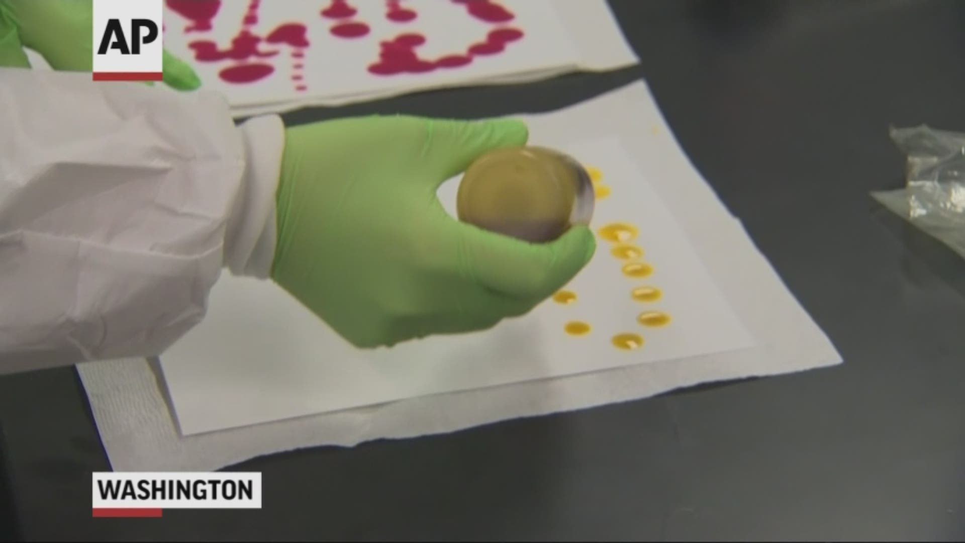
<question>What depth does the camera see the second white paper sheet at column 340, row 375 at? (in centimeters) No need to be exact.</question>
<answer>82 centimeters</answer>
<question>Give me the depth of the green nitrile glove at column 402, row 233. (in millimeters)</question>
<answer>759 millimeters</answer>
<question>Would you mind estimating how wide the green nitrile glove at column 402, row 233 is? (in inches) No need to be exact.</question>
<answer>4 inches</answer>
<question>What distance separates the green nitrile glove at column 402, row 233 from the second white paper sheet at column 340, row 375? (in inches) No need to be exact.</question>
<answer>4 inches</answer>
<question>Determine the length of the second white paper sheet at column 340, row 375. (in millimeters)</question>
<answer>286 millimeters</answer>
